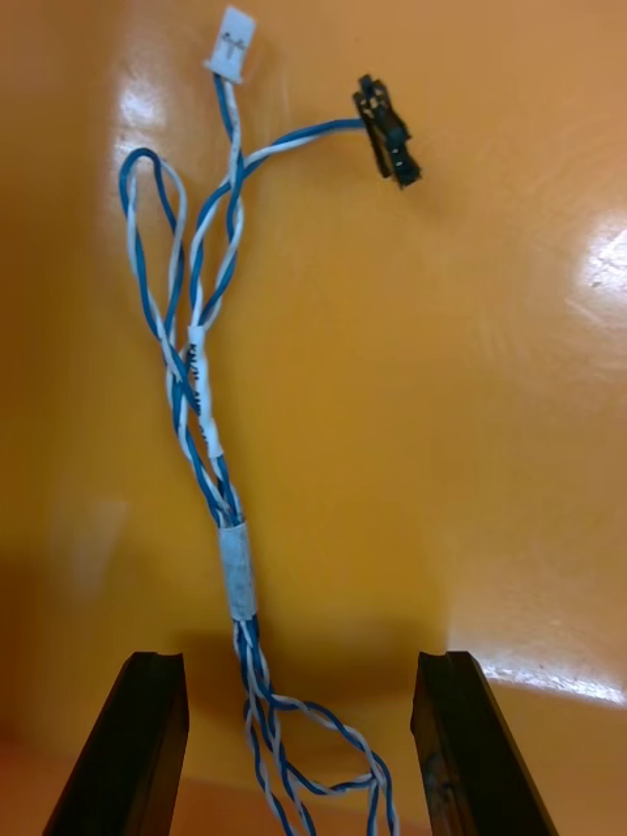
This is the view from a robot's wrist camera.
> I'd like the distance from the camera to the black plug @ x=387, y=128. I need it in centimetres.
~6.8 cm.
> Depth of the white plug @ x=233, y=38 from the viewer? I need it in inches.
~2.9 in.
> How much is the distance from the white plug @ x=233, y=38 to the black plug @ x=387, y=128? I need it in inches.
~1.1 in.
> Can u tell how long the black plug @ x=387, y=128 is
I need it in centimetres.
~1.5 cm.
